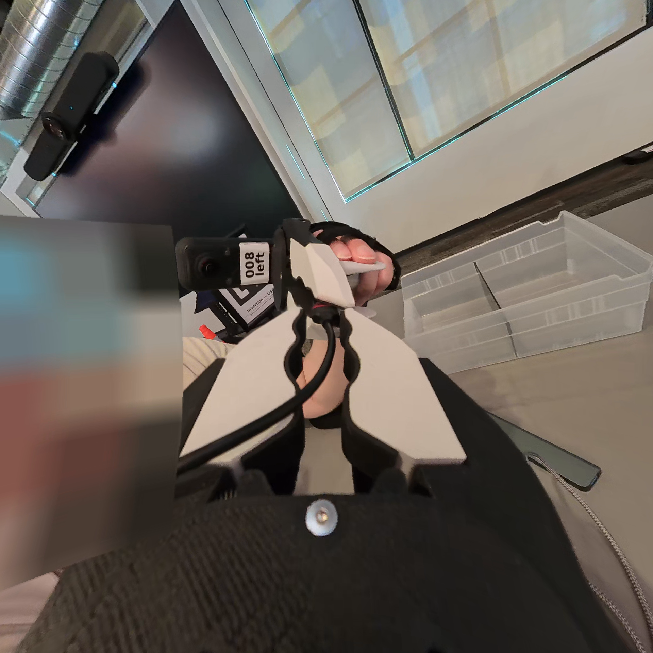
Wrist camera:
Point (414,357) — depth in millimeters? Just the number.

96

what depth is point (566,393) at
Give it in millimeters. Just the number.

329

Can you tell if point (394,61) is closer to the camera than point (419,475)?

no

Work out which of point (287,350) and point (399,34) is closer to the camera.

point (287,350)

